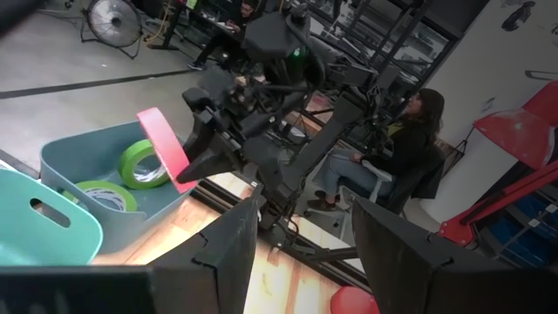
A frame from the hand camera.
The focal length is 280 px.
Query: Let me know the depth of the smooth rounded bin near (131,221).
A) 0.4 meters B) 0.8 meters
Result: A
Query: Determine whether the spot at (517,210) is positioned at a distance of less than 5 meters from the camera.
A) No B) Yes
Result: B
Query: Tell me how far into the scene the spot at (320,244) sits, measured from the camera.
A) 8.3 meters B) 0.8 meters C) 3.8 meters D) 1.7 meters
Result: B
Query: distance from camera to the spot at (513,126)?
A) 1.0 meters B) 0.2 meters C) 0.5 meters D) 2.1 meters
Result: C
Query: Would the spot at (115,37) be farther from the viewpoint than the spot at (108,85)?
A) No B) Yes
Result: B
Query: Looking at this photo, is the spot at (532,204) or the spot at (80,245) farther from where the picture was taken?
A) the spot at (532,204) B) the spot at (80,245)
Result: A
